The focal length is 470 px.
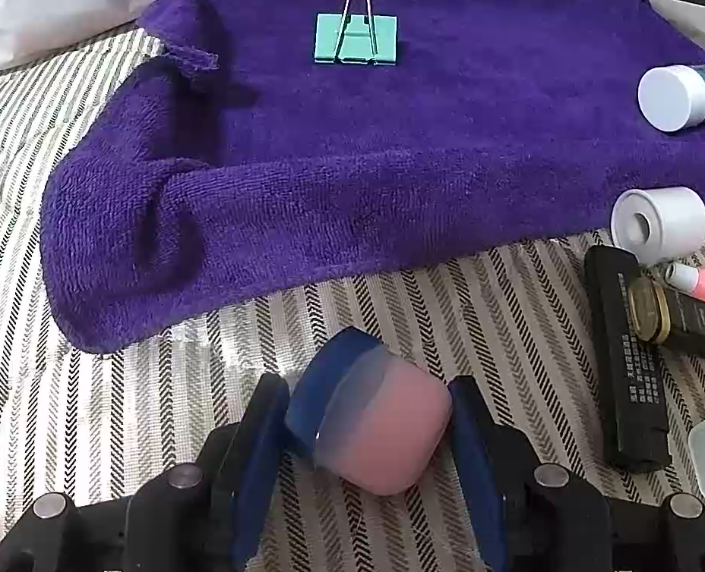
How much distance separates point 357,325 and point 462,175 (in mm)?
55

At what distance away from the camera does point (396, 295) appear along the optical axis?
0.15 meters

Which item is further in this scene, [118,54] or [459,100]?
[118,54]

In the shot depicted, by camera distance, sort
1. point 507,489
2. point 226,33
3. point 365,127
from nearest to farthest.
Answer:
point 507,489
point 365,127
point 226,33

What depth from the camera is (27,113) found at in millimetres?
208

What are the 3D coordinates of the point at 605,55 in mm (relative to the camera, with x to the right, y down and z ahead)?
(170, -155, 253)

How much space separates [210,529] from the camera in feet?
0.22

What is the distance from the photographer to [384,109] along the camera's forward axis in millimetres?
196

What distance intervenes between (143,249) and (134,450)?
0.06 m

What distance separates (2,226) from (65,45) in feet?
0.56

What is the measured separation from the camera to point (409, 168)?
128 mm

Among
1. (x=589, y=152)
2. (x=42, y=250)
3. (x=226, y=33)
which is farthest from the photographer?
(x=226, y=33)

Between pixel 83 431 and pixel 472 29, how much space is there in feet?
0.95

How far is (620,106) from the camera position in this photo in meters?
0.21

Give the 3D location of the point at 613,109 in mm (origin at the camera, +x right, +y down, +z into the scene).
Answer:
(142, -95, 212)

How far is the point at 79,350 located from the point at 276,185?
80mm

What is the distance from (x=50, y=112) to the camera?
0.21 meters

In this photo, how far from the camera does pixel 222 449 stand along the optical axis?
0.09m

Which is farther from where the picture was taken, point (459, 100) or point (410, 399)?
point (459, 100)

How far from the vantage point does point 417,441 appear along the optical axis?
103mm

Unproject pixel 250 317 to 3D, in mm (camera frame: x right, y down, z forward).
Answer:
(-31, 10, 141)

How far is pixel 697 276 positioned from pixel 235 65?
0.23 meters
